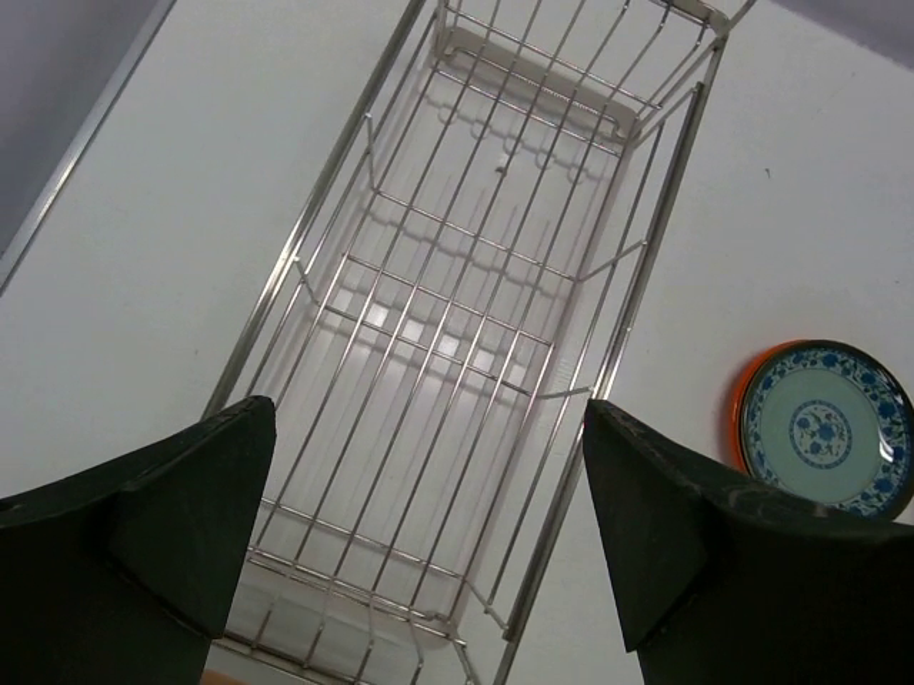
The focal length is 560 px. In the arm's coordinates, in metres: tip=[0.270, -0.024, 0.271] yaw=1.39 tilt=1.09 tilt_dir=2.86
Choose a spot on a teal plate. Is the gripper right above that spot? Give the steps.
Teal plate: pixel (826, 417)
Spot straight below the gripper: (373, 441)
Offset right in the image ≈ 0.354 m
Offset up in the image ≈ 0.020 m
Image right, in the arm's axes = (cos(yaw), sin(yaw)) = (cos(1.39), sin(1.39)) = (0.180, 0.984)
Image up, in the arm's axes = (-sin(yaw), cos(yaw)) = (-0.984, 0.180)
Move = offset right * image right + offset up * image up = 0.354 * (0.180, 0.984) + 0.020 * (-0.984, 0.180) = (0.044, 0.352) m
Goal = tip + move = (0.270, -0.024) + (0.044, 0.352) = (0.314, 0.328) m
Length of the move = sqrt(0.044^2 + 0.352^2) = 0.355 m
Lined up (within 0.02 m)? 0.355 >= 0.02, so no
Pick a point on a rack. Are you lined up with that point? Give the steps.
Rack: pixel (446, 310)
Spot straight below the gripper: (373, 441)
Offset right in the image ≈ 0.050 m
Offset up in the image ≈ 0.095 m
Image right, in the arm's axes = (cos(yaw), sin(yaw)) = (cos(1.39), sin(1.39)) = (0.180, 0.984)
Image up, in the arm's axes = (-sin(yaw), cos(yaw)) = (-0.984, 0.180)
Move = offset right * image right + offset up * image up = 0.050 * (0.180, 0.984) + 0.095 * (-0.984, 0.180) = (-0.084, 0.066) m
Goal = tip + move = (0.270, -0.024) + (-0.084, 0.066) = (0.186, 0.042) m
Length of the move = sqrt((-0.084)^2 + 0.066^2) = 0.107 m
Lined up (within 0.02 m)? 0.107 >= 0.02, so no
